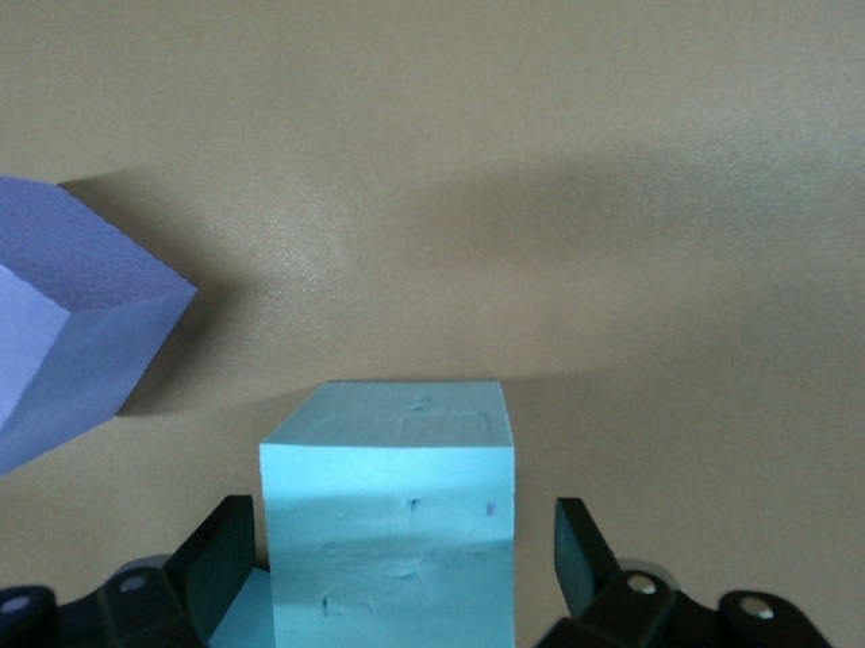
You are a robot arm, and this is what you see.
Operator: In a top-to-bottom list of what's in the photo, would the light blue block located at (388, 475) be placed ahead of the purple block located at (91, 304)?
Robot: no
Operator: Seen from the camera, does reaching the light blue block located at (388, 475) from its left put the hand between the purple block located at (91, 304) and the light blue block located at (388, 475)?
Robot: yes
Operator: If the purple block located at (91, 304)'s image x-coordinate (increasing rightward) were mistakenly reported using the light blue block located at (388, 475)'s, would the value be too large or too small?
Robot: too large
